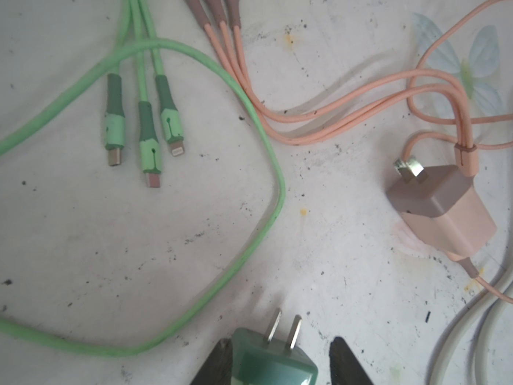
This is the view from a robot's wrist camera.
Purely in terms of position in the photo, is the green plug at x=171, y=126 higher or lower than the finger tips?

Higher.

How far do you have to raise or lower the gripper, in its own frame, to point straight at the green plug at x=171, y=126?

Up: 6.9 centimetres.

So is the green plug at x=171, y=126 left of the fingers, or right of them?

Left.

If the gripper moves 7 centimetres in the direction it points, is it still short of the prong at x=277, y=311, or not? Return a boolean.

False

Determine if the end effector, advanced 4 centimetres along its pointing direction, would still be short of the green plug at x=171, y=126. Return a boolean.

True

